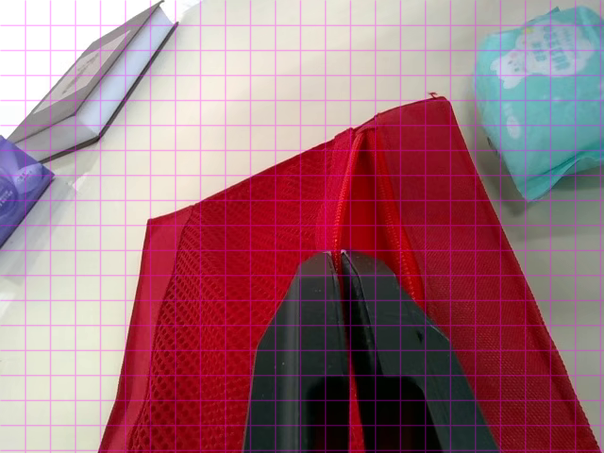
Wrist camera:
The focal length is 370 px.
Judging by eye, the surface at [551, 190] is 129 mm from the camera.
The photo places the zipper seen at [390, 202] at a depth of 133 mm.
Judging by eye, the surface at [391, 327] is 65 mm from the camera.
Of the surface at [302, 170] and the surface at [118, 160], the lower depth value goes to the surface at [302, 170].
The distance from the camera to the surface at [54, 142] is 423 mm.
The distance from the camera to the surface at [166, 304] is 172 mm.
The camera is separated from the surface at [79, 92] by 424 mm.
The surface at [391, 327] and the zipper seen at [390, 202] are 75 mm apart.
